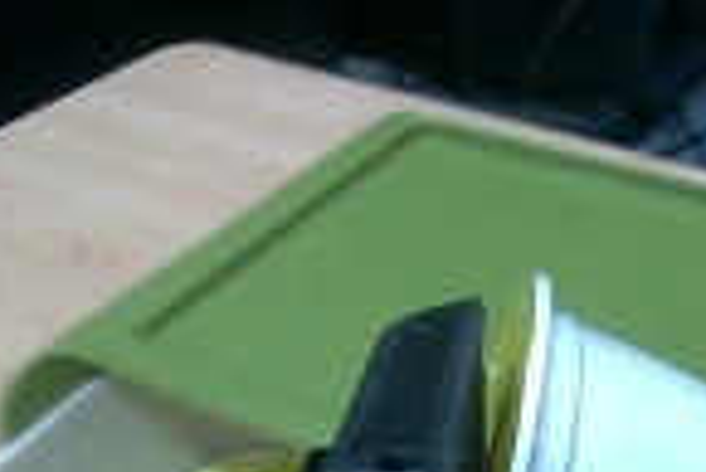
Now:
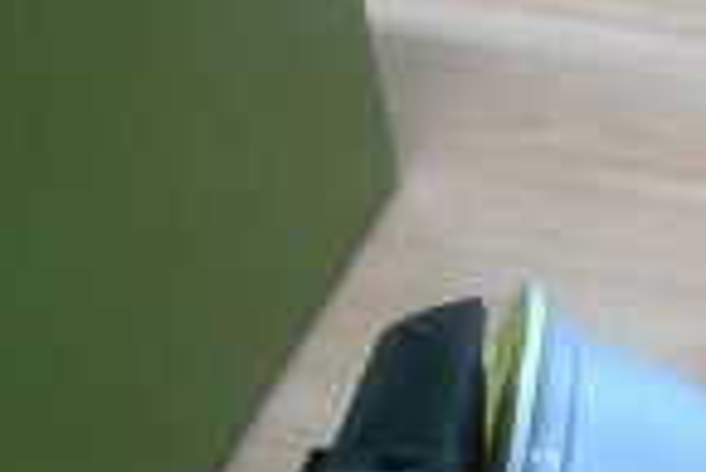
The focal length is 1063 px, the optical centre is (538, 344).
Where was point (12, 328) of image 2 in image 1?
out of view
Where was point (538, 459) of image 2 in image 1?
moved
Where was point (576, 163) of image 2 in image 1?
out of view
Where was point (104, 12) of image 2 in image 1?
out of view
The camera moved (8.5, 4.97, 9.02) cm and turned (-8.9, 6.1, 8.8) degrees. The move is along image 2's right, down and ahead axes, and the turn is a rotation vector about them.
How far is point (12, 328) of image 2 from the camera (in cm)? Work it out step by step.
Same point in image 1: out of view, so can't triangulate
Depth ≈ 13.5 cm
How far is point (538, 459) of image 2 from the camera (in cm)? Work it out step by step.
Same point in image 1: it moved, so can't triangulate
Depth ≈ 8.0 cm
